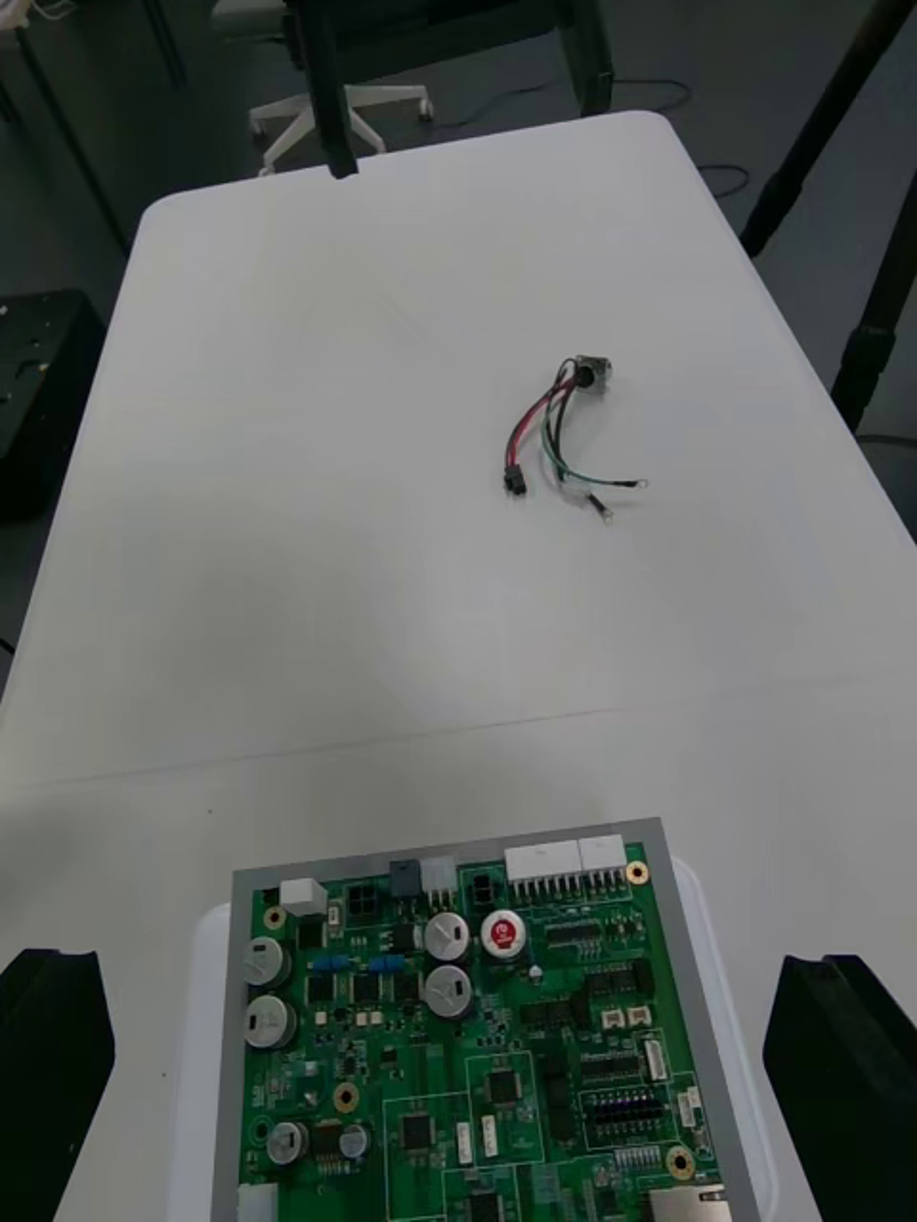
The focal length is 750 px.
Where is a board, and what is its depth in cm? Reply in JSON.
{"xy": [572, 1058], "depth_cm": 28.6}
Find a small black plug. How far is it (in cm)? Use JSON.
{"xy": [514, 482], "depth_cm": 63.2}
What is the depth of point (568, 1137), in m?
0.273
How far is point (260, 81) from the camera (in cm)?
321.3
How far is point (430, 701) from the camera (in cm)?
52.8
